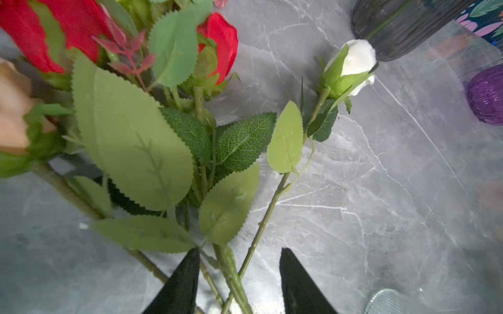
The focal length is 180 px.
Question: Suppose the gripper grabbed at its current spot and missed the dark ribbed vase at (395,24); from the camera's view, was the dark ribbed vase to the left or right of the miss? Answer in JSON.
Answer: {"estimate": "right"}

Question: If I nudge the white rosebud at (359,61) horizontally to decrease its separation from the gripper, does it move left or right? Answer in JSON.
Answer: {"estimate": "left"}

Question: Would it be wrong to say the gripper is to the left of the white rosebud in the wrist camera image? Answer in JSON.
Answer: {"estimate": "no"}

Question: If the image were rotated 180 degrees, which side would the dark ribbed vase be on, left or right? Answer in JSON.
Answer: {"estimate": "left"}

